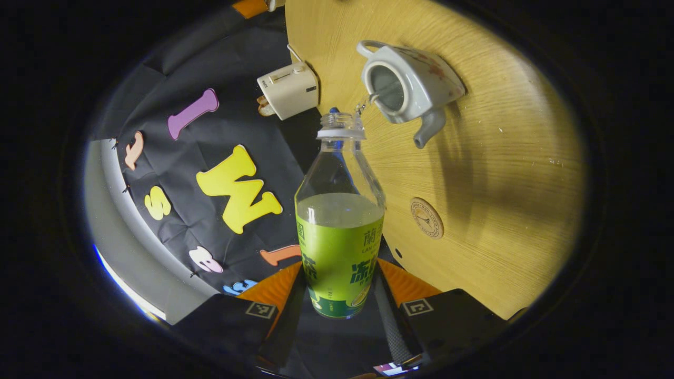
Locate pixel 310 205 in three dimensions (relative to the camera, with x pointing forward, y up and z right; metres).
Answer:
(0.090, -0.008, -0.014)

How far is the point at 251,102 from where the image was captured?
0.501m

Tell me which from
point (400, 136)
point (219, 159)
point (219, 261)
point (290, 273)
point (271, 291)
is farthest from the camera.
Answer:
point (219, 261)

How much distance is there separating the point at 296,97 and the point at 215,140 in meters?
0.415

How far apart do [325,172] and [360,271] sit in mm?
76

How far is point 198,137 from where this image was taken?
491 millimetres

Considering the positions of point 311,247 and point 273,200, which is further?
point 273,200

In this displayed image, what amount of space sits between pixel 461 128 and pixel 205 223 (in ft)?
2.939

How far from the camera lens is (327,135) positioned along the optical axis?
8.9cm

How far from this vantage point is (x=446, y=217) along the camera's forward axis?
0.194 metres

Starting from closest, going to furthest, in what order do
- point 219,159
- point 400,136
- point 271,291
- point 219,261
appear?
point 271,291, point 400,136, point 219,159, point 219,261

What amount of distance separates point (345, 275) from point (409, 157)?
19.9 cm

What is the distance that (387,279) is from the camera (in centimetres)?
9.9

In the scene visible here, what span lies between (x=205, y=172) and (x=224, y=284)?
77.6 cm

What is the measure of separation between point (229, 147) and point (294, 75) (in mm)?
407

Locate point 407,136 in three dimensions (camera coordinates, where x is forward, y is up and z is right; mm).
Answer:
(199, 85, 94)

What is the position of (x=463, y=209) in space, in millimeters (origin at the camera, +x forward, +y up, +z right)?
(153, -21, 146)

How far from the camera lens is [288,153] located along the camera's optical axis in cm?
56.2

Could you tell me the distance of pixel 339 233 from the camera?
0.281 ft

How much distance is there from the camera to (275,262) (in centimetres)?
69.5

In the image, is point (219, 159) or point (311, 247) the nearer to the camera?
point (311, 247)

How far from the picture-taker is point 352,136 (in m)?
0.090

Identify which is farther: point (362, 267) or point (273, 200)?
point (273, 200)
